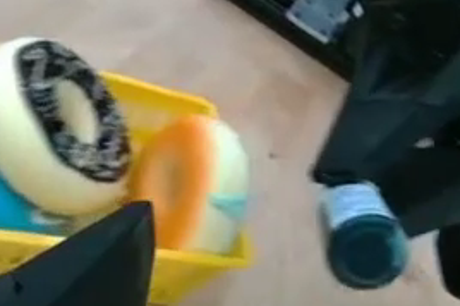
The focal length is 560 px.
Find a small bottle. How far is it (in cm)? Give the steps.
Location: (366, 239)
Edges: (325, 243), (401, 228)
Size in the image = √((401 − 325)² + (243 − 228)²) = 77 px
Real size ≈ 1.7 cm
Distance = focal length × real size ÷ size in the image = 560 × 1.7 ÷ 77 = 12.4 cm
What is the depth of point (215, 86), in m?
0.440
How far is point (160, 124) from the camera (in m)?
0.310
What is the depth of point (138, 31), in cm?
44.0
